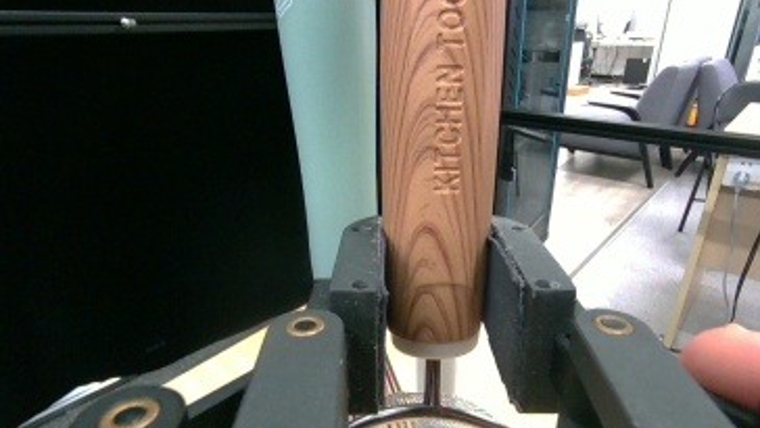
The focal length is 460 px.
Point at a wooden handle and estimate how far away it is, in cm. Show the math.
Pixel: (441, 149)
Edges: (381, 171), (495, 171)
Apparent span = 495 − 381 = 114 px
True span ≈ 2.4 cm
Distance from the camera = focal length × true span ÷ apparent span = 460 × 2.4 ÷ 114 = 9.7 cm
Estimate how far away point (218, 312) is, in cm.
130.0
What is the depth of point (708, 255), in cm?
136.6
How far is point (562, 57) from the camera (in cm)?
179.3
